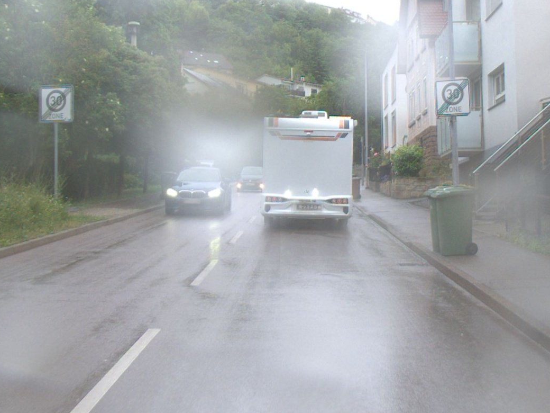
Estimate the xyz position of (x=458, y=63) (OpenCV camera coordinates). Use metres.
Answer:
(6.05, -4.48, 27.75)

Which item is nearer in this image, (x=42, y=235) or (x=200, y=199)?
(x=42, y=235)

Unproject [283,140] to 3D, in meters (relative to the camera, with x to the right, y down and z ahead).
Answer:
(0.19, -1.51, 20.32)

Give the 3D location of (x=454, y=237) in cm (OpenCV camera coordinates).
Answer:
(293, 48, 1387)

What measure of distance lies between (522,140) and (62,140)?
46.9 ft

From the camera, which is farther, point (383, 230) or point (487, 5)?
point (487, 5)

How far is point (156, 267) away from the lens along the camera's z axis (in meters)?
12.9

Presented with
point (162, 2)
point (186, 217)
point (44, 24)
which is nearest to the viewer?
point (186, 217)

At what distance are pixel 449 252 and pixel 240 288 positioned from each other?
178 inches

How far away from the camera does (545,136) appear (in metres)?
20.3

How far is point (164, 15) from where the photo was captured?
206 ft

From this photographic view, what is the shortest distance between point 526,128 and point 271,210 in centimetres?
798

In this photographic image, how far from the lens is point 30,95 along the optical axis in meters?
26.2

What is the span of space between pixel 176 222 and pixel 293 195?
4.03 meters

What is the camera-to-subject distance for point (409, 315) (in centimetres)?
882

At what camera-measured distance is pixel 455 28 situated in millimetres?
32848

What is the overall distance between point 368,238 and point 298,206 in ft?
7.92

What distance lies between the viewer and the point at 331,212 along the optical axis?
20.3 metres

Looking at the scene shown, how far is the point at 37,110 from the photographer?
26.4 metres

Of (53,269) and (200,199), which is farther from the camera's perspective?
(200,199)

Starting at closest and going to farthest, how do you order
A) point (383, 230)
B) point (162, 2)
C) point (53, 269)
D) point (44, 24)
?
point (53, 269), point (383, 230), point (44, 24), point (162, 2)

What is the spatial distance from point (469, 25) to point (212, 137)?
29.9 metres

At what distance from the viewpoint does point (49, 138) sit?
89.2 ft
